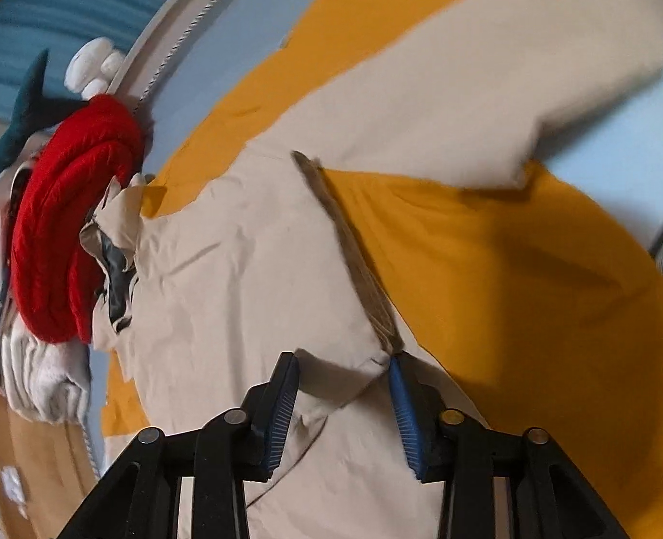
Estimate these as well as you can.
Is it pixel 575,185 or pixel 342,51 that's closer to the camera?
Pixel 575,185 is closest.
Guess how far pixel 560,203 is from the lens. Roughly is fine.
Roughly 8 centimetres from the viewpoint.
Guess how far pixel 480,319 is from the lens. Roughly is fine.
That's 9 centimetres.
